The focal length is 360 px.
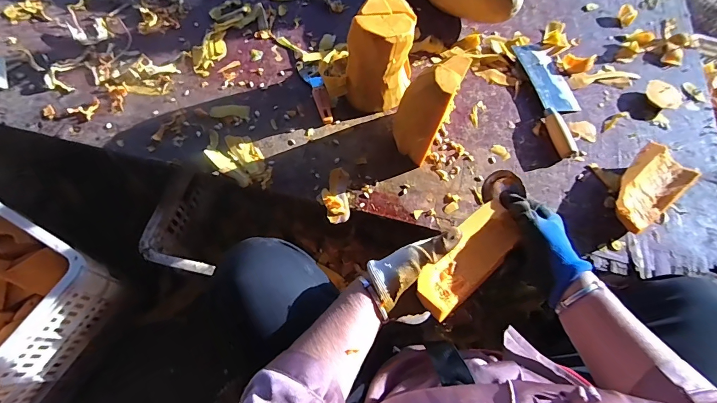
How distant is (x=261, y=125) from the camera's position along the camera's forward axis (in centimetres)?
66.3

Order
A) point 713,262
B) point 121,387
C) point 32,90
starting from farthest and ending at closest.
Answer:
1. point 121,387
2. point 32,90
3. point 713,262

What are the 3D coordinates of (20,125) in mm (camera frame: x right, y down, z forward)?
(-597, -134, 638)

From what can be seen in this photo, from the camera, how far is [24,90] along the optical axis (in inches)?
26.27

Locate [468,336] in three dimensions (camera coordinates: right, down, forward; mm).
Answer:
(238, 294, 789)

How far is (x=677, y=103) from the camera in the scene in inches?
27.90

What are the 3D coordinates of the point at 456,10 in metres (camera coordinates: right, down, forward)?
(0.213, -0.414, 0.790)

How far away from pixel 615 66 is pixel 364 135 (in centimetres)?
56.5

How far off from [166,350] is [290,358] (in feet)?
2.051

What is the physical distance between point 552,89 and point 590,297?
18.99 inches

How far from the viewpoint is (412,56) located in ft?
2.524

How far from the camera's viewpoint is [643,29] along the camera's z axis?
0.799m

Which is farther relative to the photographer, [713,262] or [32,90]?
[32,90]

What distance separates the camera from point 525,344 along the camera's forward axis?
0.500 metres

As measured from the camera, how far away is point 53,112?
2.140 feet

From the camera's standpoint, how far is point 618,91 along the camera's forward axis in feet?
2.433

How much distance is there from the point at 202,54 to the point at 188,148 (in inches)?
8.45

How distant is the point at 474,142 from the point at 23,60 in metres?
0.874

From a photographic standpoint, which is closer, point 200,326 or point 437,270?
point 437,270

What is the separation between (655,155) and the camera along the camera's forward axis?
62.1 cm

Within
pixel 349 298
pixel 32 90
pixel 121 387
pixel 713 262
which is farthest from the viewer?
pixel 121 387

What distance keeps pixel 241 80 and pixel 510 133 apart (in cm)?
52.7

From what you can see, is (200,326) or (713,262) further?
(200,326)
